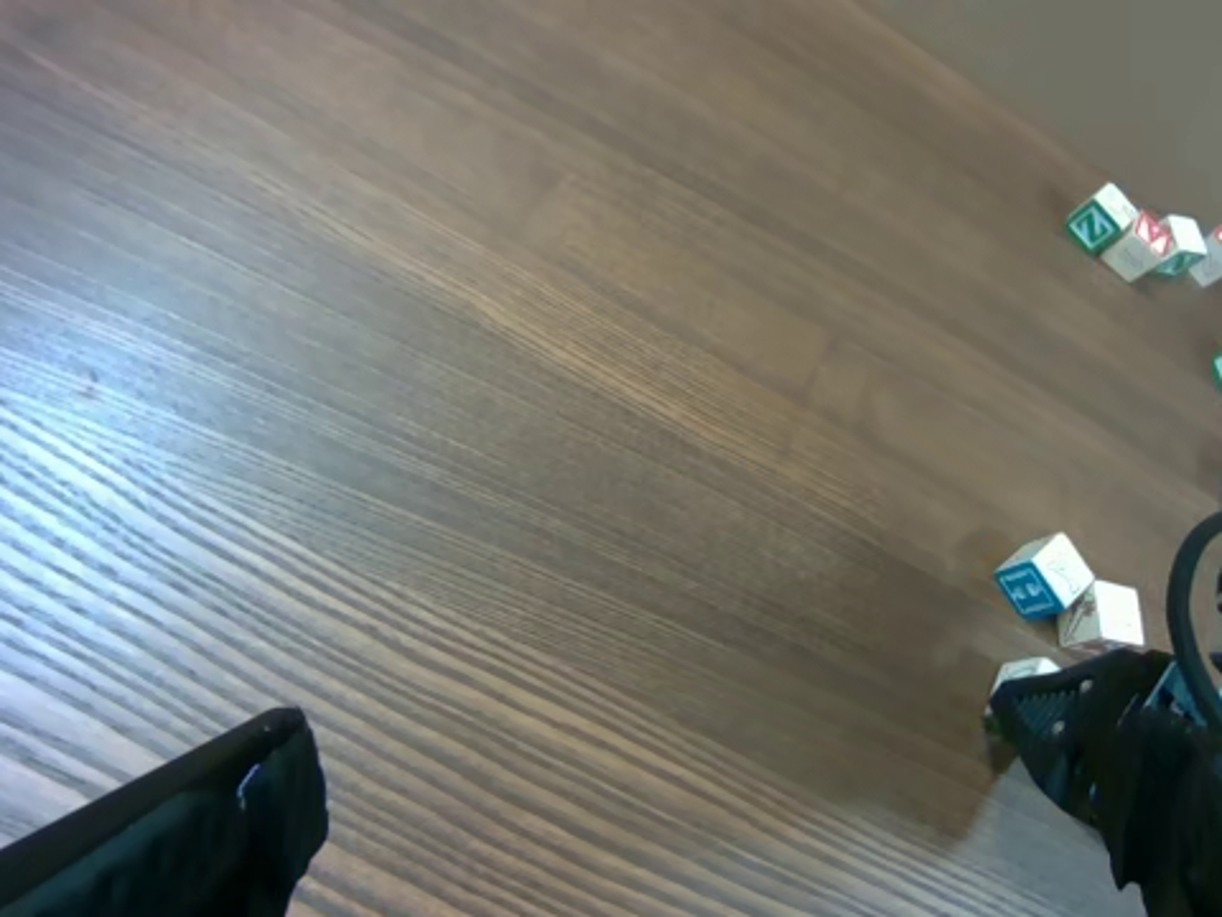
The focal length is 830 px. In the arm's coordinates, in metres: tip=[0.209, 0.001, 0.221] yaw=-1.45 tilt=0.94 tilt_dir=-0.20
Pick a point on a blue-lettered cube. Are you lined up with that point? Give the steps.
Blue-lettered cube: at (1042, 576)
Going straight down, the gripper lands at: (461, 798)
Offset right in the image ≈ 0.258 m
Offset up in the image ≈ 0.105 m
Image right, in the arm's axes = (cos(yaw), sin(yaw)) = (cos(-1.45), sin(-1.45)) = (0.121, -0.993)
Image up, in the arm's axes = (-sin(yaw), cos(yaw)) = (0.993, 0.121)
Move = offset right × image right + offset up × image up = 0.258 × (0.121, -0.993) + 0.105 × (0.993, 0.121) = (0.135, -0.243) m
New position = tip + move = (0.209, 0.001) + (0.135, -0.243) = (0.344, -0.242) m
Distance to move = √(0.135² + (-0.243)²) = 0.278 m
Lined up (within 0.02 m)? 0.278 ≥ 0.02, so no
